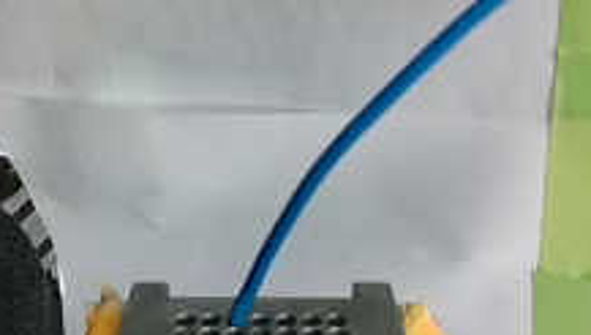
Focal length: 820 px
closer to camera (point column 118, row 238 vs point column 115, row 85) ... Point column 115, row 85.
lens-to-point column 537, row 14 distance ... 0.260 m.
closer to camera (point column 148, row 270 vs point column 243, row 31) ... Point column 243, row 31.
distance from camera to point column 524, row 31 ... 0.265 m.
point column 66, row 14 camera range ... 0.345 m.
